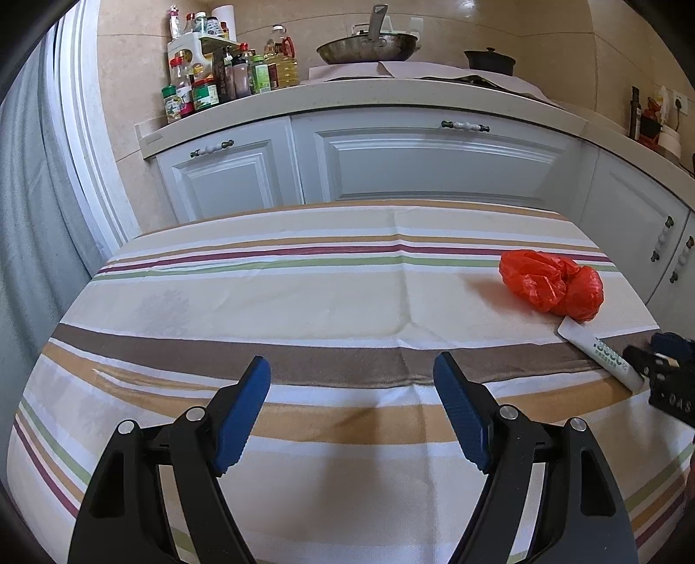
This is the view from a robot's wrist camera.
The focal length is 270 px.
the spot at pixel (418, 388) rearward offset from the spot at pixel (269, 441): 2.0 cm.
the spot at pixel (521, 389) distance from lens: 13.4 cm.
distance the spot at pixel (269, 441) to the spot at pixel (558, 238): 36.8 cm.
more distant of the spot at pixel (558, 238) / the spot at pixel (514, 314): The spot at pixel (558, 238).
